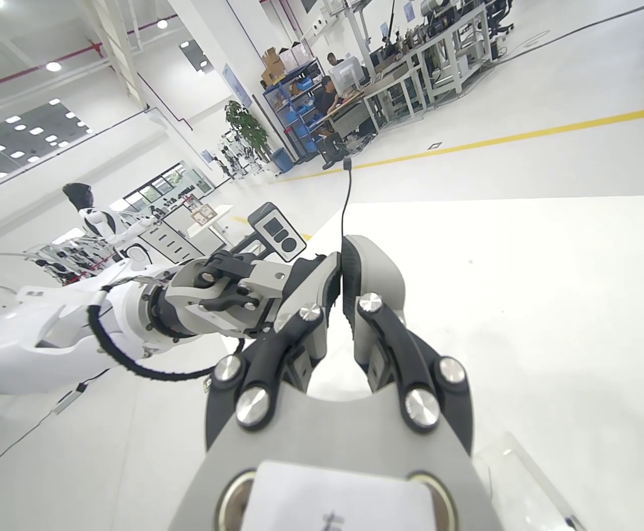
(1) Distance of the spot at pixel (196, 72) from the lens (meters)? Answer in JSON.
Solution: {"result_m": 5.56}
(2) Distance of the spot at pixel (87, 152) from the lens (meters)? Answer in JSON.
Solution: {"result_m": 5.05}
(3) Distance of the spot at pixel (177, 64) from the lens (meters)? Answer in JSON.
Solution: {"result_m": 5.37}
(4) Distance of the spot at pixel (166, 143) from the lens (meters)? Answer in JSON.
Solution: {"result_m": 5.72}
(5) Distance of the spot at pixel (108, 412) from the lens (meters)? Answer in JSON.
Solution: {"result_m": 1.86}
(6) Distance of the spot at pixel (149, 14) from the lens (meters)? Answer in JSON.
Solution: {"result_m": 4.84}
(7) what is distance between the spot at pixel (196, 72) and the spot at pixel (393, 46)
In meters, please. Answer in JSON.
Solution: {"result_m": 4.97}
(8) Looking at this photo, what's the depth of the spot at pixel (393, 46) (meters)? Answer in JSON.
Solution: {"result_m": 3.58}
